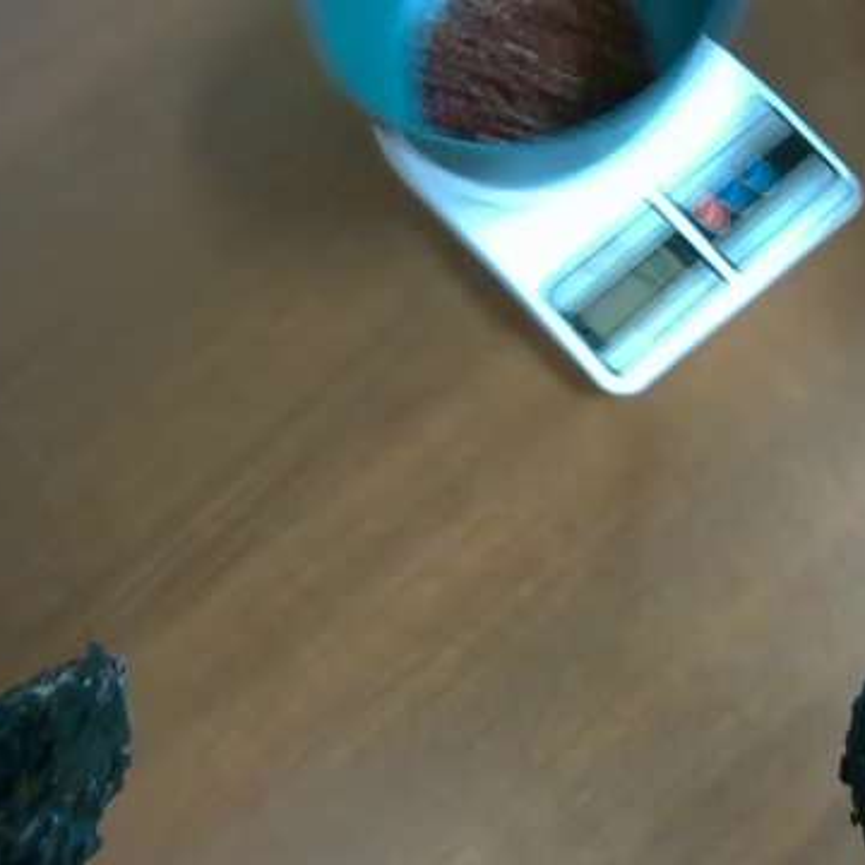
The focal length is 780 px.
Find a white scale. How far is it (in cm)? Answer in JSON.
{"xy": [635, 251], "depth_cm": 35.8}
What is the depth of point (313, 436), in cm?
37.8
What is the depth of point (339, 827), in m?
0.336
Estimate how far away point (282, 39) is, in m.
0.433
